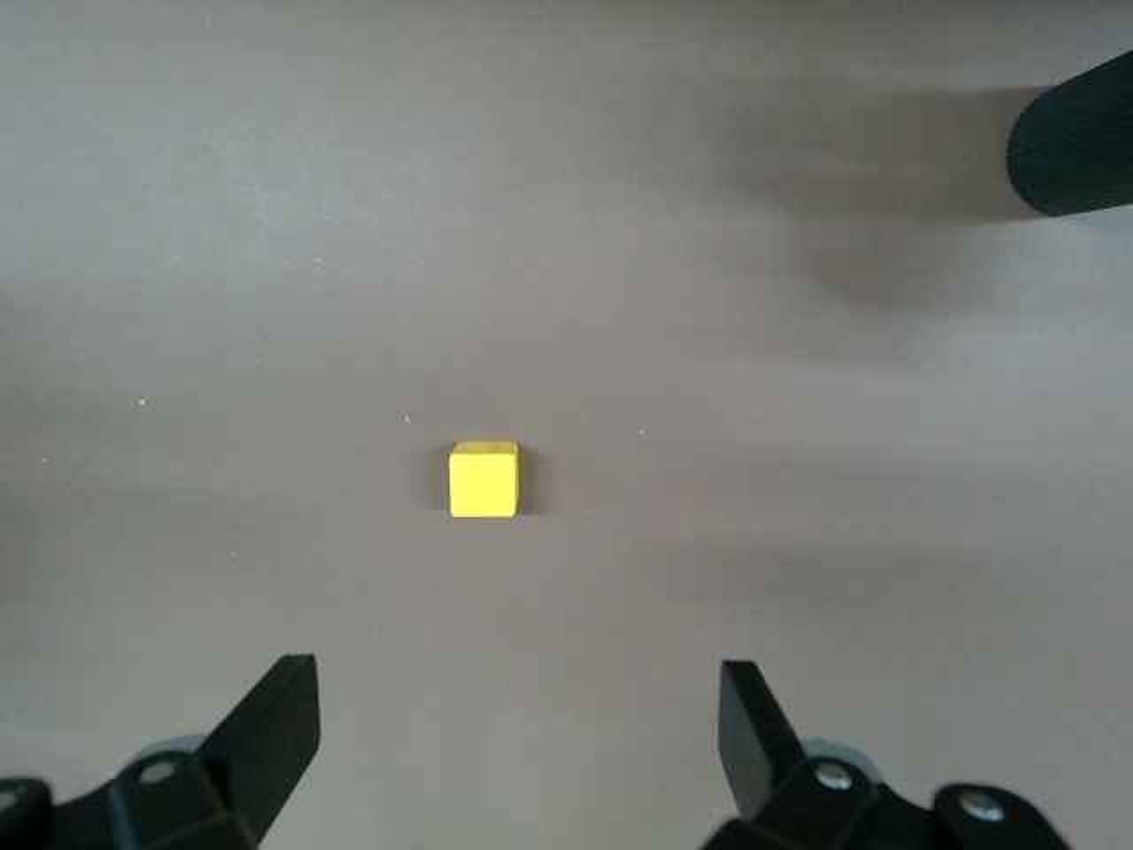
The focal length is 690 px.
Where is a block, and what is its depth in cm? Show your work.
Location: (484, 480)
Edge pixels: (485, 441), (485, 517)
Apparent size = 517 - 441 = 76 px
Physical size ≈ 5.9 cm
Distance = focal length × physical size / apparent size = 690 × 5.9 / 76 = 53.6 cm
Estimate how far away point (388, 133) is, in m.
0.522
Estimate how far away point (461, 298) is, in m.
0.545
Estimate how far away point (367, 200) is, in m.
0.531
